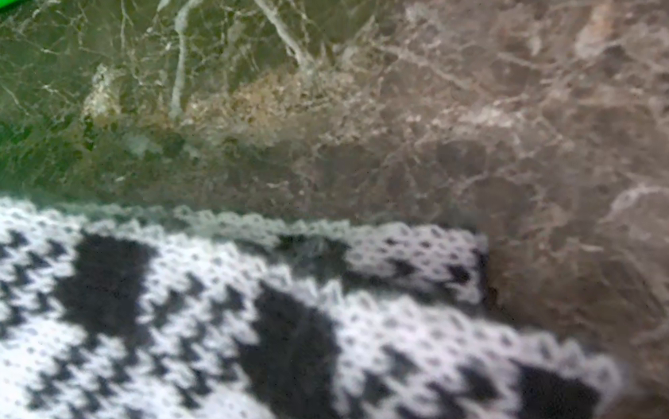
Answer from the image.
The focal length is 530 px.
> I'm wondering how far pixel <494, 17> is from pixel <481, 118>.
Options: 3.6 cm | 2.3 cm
2.3 cm
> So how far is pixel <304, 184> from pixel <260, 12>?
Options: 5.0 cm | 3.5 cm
5.0 cm
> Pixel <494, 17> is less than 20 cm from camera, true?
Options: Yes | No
Yes
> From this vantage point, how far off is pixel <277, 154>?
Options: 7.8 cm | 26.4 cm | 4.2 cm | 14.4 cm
14.4 cm
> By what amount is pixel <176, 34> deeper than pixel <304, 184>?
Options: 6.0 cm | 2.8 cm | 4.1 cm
2.8 cm
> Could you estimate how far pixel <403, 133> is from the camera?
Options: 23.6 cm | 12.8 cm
12.8 cm
